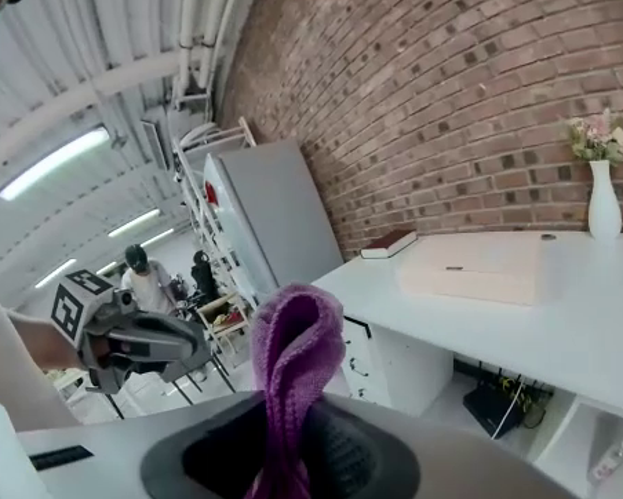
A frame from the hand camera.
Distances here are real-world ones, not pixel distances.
The distance separating the spot at (292, 250) and the spot at (407, 370) is roughly 3 feet.
The distance separating the spot at (294, 192) and the spot at (181, 116) is roughly 6 feet.
The distance separating the spot at (298, 268) and the spot at (121, 230) is roughly 16 feet.
Of the spot at (181, 116) and the spot at (292, 250), the one nearer the lens is the spot at (292, 250).
The range from the camera to the spot at (407, 370) is 2 feet.
